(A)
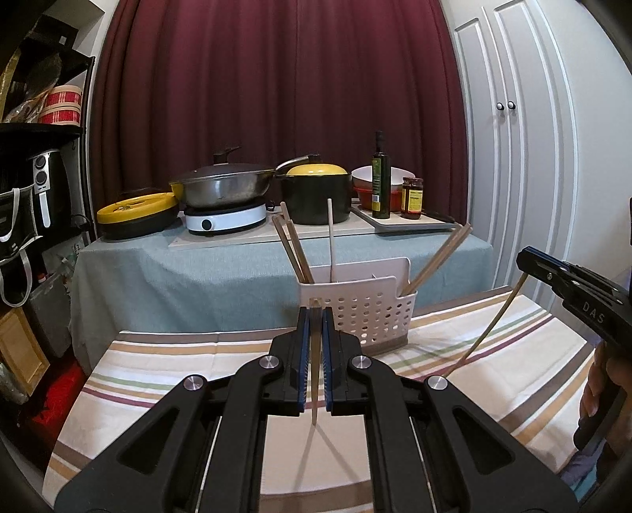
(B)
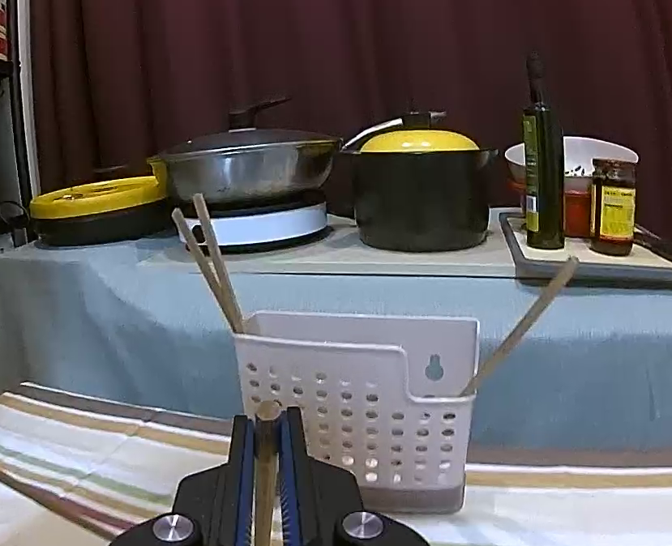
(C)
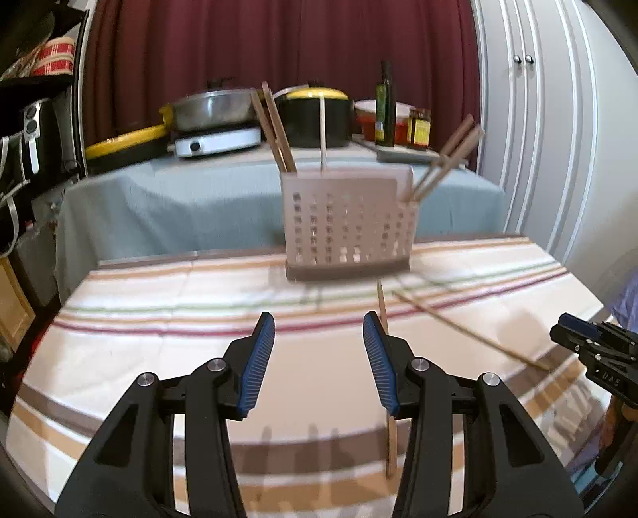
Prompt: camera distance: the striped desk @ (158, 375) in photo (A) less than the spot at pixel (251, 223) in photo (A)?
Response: Yes.

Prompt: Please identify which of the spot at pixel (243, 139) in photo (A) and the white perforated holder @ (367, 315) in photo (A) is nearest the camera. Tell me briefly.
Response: The white perforated holder @ (367, 315) in photo (A) is closer to the camera.

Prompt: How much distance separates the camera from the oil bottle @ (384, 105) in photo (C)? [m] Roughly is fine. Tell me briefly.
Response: Close to 0.56 m.

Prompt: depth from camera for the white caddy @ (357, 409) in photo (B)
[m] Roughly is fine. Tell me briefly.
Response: About 0.35 m.

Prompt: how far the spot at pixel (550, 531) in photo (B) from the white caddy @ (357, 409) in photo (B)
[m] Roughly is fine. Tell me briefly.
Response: 0.19 m or so.

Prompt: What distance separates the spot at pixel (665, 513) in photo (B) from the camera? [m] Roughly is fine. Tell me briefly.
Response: The depth is 0.31 m.

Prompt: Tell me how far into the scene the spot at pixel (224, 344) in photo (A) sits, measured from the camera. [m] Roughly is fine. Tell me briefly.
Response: Roughly 0.40 m.

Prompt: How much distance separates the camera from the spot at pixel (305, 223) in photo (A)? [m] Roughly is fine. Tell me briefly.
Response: Its depth is about 0.70 m.

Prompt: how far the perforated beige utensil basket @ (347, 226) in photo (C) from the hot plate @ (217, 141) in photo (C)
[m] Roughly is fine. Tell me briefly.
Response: Just about 0.43 m.

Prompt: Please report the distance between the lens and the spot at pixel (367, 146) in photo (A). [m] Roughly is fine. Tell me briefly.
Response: I'd estimate 1.00 m.

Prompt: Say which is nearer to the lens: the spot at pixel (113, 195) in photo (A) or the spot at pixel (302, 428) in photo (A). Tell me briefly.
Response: The spot at pixel (302, 428) in photo (A) is in front.

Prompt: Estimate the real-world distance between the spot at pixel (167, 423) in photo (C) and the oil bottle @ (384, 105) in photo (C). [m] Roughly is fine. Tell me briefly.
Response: Somewhere around 0.72 m.

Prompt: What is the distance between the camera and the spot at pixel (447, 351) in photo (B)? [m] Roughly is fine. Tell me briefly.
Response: Estimated at 0.38 m.

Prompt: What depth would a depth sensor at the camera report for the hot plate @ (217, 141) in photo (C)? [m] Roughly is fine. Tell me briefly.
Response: The depth is 0.51 m.

